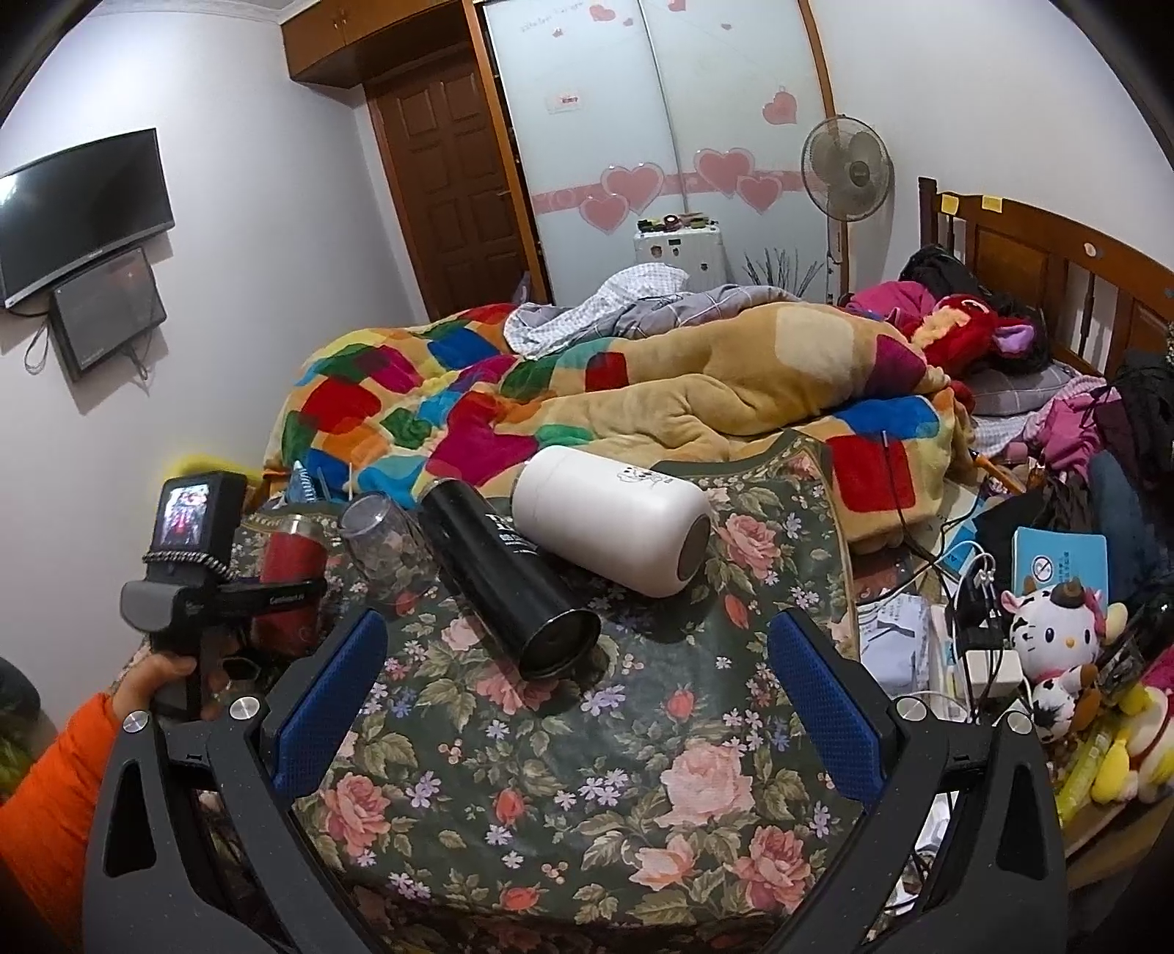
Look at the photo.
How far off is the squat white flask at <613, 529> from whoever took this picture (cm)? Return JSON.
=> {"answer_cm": 29.3}
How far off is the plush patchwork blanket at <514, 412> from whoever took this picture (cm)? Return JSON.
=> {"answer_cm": 78.7}
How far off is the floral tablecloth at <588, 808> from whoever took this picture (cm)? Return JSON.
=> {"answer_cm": 21.8}
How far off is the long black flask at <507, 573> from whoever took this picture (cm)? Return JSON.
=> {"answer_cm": 29.5}
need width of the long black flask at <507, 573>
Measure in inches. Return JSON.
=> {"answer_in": 2.4}
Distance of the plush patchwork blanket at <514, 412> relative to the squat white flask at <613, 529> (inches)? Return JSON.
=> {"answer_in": 21.0}
